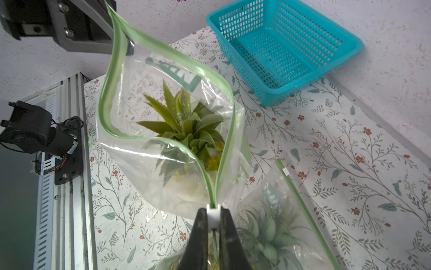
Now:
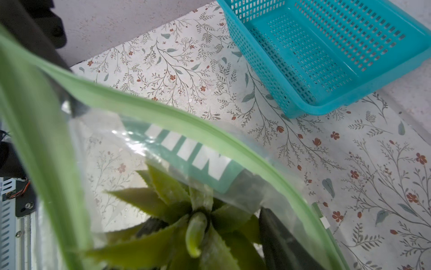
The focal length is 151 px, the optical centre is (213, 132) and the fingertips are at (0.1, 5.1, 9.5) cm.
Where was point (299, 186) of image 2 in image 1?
[272, 155]
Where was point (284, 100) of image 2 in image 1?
[258, 90]
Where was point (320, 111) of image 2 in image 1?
[277, 91]
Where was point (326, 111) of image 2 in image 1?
[281, 91]
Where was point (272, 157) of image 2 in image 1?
[252, 135]
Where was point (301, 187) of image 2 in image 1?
[274, 155]
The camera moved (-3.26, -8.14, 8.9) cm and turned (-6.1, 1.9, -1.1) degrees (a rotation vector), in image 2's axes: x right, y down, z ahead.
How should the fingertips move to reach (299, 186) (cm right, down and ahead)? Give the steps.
Same point in image 1: (272, 155)
Lens distortion: small
With the camera's turn undone = (272, 155) rotated by (6.1, -1.9, 1.1) degrees = (265, 140)
Parallax in y = 140 - 186 = -46 px
Pixels from centre = 140 - 132 = 8 px
Depth = (focal length * move down - pixels from centre * move ahead) / parallax = (151 * (-8.14) - 8 * 8.9) / (-46) = (-1229.14 - 71.2) / (-46) = -1300.34 / (-46) = 28.3 cm
Right of the camera: about 16.1 cm
Down from the camera: about 9.5 cm
Offset = (right, down, depth) - fingertips = (16.1, 9.5, 28.3) - (0.1, 5.1, 9.5) = (16.0, 4.4, 18.8) cm
If I closed now, would that point be between the fingertips? no
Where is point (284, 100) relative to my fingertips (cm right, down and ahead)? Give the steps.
Same point in image 1: (258, 90)
Lens distortion: small
With the camera's turn undone = (258, 90) rotated by (6.1, -1.9, 1.1) degrees = (255, 73)
Parallax in x = 255 - 284 = -29 px
Pixels from centre = 255 - 213 = 42 px
Depth = (focal length * move right - pixels from centre * move ahead) / parallax = (151 * (-3.26) - 42 * 8.9) / (-29) = (-492.26 - 373.8) / (-29) = -866.06 / (-29) = 29.9 cm
Right of the camera: about 14.0 cm
Down from the camera: about -5.9 cm
Offset = (right, down, depth) - fingertips = (14.0, -5.9, 29.9) - (0.1, 5.1, 9.5) = (13.9, -11.0, 20.4) cm
If I closed now, would that point be between the fingertips? no
